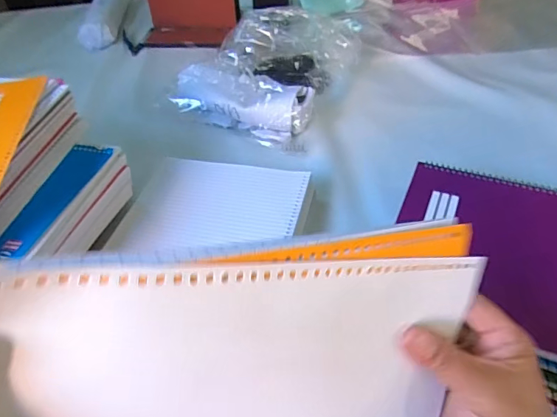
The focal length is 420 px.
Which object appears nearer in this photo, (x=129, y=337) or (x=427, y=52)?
(x=129, y=337)

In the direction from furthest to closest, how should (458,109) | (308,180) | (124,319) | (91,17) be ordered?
(91,17) → (458,109) → (308,180) → (124,319)

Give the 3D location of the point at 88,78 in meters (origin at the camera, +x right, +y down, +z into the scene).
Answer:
(-0.378, -0.258, 0.825)

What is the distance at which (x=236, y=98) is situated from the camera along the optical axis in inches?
25.35

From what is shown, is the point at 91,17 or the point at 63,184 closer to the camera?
the point at 63,184

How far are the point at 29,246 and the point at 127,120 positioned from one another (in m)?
0.34

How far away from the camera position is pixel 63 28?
39.93 inches

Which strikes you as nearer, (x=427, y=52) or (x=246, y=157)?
(x=246, y=157)

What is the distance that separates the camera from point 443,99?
28.46 inches

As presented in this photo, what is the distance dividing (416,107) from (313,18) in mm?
226

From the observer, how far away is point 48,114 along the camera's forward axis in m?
0.43

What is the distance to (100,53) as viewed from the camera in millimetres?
904

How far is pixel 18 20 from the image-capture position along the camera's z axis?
104.9 centimetres

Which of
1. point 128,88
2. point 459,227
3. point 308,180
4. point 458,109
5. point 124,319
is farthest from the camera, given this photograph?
point 128,88

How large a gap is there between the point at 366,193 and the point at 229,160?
0.20 m

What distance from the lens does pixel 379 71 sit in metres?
0.78

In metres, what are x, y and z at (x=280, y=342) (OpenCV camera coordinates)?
(0.001, 0.068, 0.214)

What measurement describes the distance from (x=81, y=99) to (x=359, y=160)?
0.50 metres

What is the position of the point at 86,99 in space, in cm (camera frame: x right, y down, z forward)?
(-34.0, -19.2, 73.5)

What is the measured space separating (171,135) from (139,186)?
0.466ft

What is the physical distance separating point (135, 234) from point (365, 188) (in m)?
0.30

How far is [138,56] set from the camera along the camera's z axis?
89.3cm

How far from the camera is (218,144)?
2.051 ft
